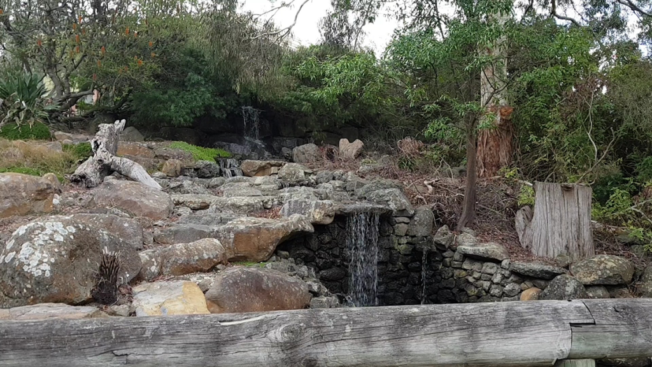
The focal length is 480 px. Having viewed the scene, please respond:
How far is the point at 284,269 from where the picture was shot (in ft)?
16.8

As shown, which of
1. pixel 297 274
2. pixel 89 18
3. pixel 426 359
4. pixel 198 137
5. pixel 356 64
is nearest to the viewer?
pixel 426 359

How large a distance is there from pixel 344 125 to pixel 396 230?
799 cm

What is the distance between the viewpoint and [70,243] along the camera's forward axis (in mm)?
3385

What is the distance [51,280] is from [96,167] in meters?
4.56

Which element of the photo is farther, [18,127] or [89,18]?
[89,18]

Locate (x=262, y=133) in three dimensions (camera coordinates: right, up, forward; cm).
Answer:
(-199, 156, 1480)

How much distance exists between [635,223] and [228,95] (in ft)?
34.0

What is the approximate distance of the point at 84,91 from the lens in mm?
12992

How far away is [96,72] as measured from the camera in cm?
1173

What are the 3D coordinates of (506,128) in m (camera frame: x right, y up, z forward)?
(3.31, 1.01, 8.73)

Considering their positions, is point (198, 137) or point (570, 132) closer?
point (570, 132)

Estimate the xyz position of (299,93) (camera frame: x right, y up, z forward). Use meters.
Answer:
(-0.70, 2.38, 12.62)

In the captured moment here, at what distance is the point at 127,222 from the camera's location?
4.69m

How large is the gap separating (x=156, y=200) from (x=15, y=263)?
108 inches

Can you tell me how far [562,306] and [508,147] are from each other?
7.65 meters

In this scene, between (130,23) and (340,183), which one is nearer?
(340,183)

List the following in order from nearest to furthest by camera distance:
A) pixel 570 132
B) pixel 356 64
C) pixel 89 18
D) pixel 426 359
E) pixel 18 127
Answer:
pixel 426 359
pixel 356 64
pixel 570 132
pixel 18 127
pixel 89 18

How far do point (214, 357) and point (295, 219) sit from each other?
13.5 feet

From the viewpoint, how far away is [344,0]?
8.17m

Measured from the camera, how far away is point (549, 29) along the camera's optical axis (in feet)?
22.2

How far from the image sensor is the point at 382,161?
10.2 meters

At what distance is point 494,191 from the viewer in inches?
309
